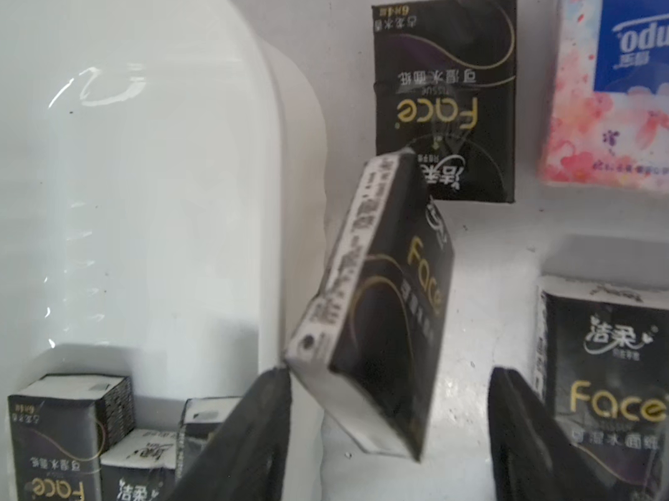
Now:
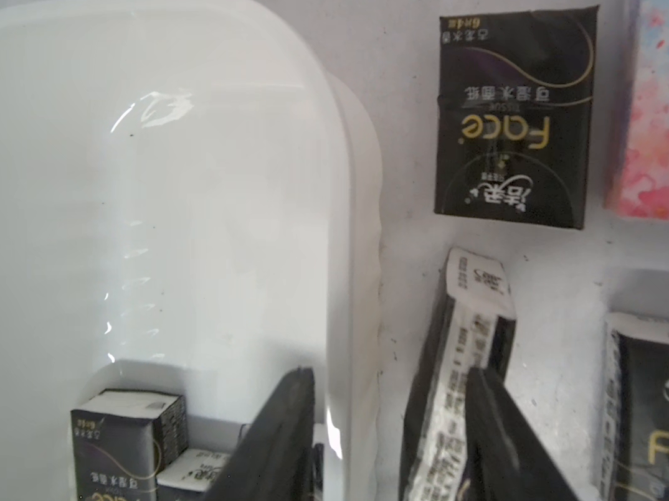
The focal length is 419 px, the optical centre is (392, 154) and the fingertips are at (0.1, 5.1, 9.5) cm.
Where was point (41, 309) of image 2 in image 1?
out of view
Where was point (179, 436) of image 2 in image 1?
[125, 417]
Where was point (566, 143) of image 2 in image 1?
[494, 121]
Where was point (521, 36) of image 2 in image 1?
[447, 22]
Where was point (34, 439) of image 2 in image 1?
out of view
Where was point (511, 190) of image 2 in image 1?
[446, 169]
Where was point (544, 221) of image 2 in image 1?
[478, 197]
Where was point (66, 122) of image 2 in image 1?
out of view
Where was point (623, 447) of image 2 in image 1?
[549, 398]
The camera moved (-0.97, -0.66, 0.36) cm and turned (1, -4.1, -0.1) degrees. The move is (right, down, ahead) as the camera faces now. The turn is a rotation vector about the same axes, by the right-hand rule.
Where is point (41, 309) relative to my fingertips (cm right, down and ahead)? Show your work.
Same point in image 1: out of view, so can't triangulate
Estimated depth ≈ 18.0 cm
Right of the camera ≈ -15.1 cm
Down from the camera ≈ 6.2 cm
Offset = (right, down, depth) − fingertips = (-15.1, 6.2, 18.0) − (0.1, 5.1, 9.5) = (-15.2, 1.1, 8.5) cm
Would the fingertips close on that exact spot? no
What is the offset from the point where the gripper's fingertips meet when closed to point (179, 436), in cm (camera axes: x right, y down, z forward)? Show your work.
Same point in image 1: (125, 417)
Lens distortion: small
Without the rotation = (125, 417) rotated by (-1, 4.1, 0.1) degrees = (162, 416)
Disparity in y = 416 − 436 = -20 px
Pixels from centre = 416 − 154 = 262 px
Depth = (focal length × move down − pixels from centre × move ahead) / disparity = (419 × (-0.66) − 262 × 0.36) / (-20) = (-276.54 − 94.32) / (-20) = -370.86 / (-20) = 18.5 cm
Right of the camera ≈ -9.3 cm
Down from the camera ≈ 11.6 cm
Offset = (right, down, depth) − fingertips = (-9.3, 11.6, 18.5) − (0.1, 5.1, 9.5) = (-9.4, 6.5, 9.0) cm
Would the fingertips close on that exact spot? no
